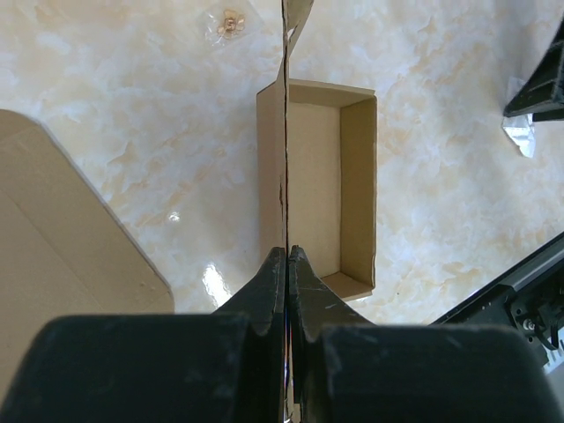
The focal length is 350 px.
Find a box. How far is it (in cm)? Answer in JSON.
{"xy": [315, 127], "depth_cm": 32.8}
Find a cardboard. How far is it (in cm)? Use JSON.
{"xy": [69, 262], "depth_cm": 28.7}
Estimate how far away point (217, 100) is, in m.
0.323
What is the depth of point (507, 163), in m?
0.415
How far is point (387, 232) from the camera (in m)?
0.374
